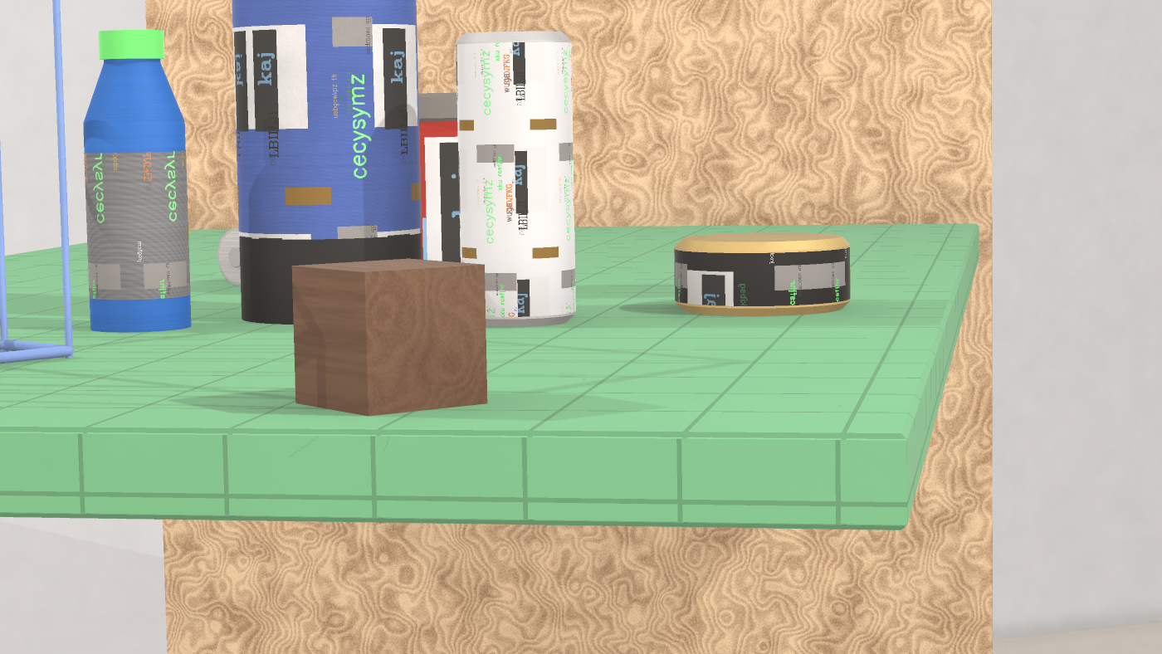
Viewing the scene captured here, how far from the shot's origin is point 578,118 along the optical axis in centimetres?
197.6

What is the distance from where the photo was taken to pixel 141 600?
3.879 m

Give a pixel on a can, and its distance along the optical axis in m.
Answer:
[762, 274], 1.137 m

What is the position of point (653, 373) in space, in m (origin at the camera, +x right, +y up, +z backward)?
(0.027, -0.018, -0.910)

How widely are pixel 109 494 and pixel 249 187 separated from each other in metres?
0.384

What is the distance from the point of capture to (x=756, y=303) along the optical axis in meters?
1.138

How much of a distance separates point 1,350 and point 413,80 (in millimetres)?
245

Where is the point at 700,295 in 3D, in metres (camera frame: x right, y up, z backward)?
(0.056, 0.015, -1.151)

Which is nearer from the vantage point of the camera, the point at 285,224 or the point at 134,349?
the point at 134,349

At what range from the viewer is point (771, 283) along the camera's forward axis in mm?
1137

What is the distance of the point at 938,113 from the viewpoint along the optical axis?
192.4 cm

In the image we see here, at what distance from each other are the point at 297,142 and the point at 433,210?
0.464 ft

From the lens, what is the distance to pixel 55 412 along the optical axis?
826mm

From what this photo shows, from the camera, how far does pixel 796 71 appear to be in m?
1.941

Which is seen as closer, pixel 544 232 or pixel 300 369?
pixel 300 369

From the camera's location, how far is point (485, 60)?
1.096 m

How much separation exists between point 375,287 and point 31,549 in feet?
10.291

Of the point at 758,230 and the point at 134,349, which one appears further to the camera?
the point at 758,230

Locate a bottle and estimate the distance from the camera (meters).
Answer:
(136, 191), 1.108 meters
